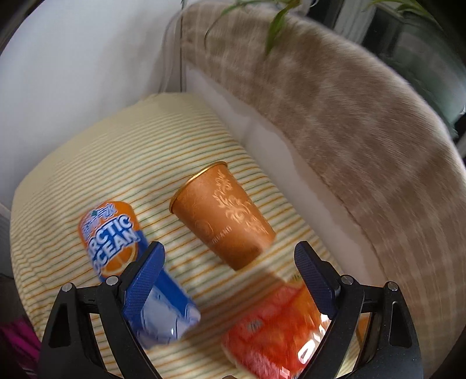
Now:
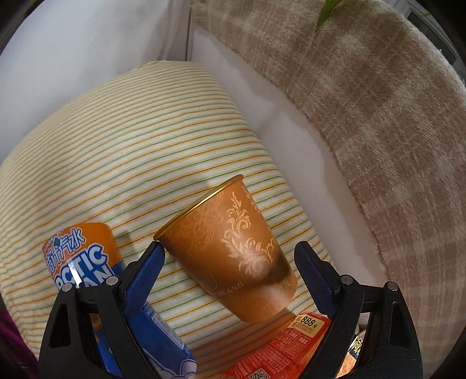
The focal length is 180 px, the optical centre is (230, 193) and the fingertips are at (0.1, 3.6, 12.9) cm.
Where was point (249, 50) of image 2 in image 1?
[227, 80]
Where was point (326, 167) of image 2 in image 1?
[292, 156]
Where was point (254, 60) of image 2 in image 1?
[231, 87]
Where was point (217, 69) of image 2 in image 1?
[206, 97]
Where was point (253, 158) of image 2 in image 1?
[239, 160]
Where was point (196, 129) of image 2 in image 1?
[194, 144]
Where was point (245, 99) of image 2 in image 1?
[229, 118]
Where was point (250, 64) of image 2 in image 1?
[229, 91]
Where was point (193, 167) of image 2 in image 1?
[194, 169]
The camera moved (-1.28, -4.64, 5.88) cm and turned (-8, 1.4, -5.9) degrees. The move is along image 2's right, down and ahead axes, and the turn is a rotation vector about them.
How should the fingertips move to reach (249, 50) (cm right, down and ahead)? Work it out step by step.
In image 1: (227, 80)
Lens distortion: too large to triangulate
Depth by eye: about 16.3 cm
Right of the camera: about 2.3 cm
Down from the camera: about -17.0 cm
From the fingertips = (right, down, depth) - fingertips = (2.3, -17.0, 16.3) - (0.1, 3.6, 12.9) = (2.2, -20.6, 3.4) cm
Would closing now pinch that exact spot? no
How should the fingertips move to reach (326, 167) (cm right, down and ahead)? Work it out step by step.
In image 1: (292, 156)
Lens distortion: too large to triangulate
Depth by eye: about 16.1 cm
Right of the camera: about 9.7 cm
Down from the camera: about -2.7 cm
From the fingertips = (right, down, depth) - fingertips = (9.7, -2.7, 16.1) - (0.1, 3.6, 12.9) = (9.6, -6.3, 3.2) cm
Would closing now pinch that exact spot? no
